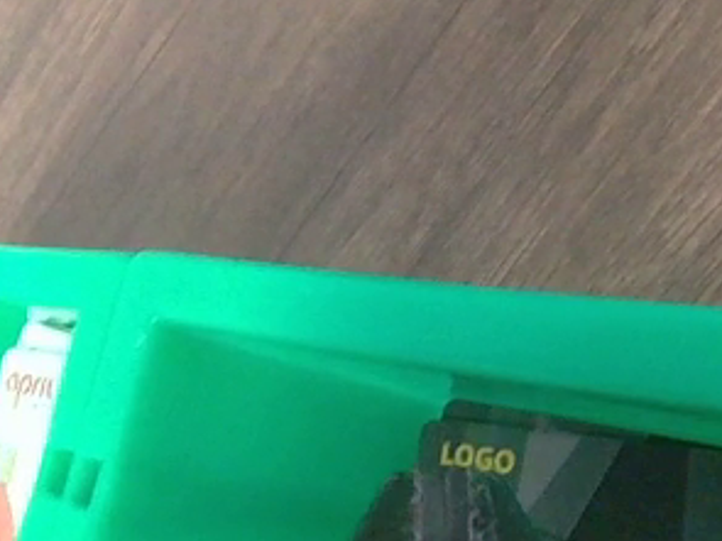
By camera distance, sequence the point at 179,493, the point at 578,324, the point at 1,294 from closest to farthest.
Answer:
the point at 578,324 → the point at 179,493 → the point at 1,294

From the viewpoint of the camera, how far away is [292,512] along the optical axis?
0.554 ft

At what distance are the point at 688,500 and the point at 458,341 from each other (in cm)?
6.0

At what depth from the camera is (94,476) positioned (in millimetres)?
145

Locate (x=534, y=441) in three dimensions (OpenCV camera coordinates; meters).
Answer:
(0.031, 0.030, 0.170)

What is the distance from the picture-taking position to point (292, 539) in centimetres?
17.0

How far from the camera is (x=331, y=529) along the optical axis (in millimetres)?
176

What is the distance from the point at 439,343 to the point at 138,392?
0.05 metres

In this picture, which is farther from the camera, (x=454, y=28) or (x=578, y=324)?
(x=454, y=28)

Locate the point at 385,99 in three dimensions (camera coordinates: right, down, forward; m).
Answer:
(0.006, -0.044, 0.241)

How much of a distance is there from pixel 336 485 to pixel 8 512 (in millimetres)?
97

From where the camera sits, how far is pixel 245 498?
0.16m

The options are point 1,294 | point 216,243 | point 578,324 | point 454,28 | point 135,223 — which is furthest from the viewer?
point 135,223

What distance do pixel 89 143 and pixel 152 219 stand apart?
0.05 meters

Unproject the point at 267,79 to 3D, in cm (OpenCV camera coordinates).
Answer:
(-2.6, -5.4, 27.0)

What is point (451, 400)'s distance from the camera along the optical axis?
18.4 cm

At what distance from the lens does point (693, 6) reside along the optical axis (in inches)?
7.63

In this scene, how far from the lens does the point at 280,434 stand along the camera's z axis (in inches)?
6.47

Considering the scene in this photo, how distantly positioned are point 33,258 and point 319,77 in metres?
0.11

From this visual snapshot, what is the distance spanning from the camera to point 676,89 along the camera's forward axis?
0.628 feet

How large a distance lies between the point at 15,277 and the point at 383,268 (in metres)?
0.08

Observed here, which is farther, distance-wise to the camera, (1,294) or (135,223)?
(135,223)
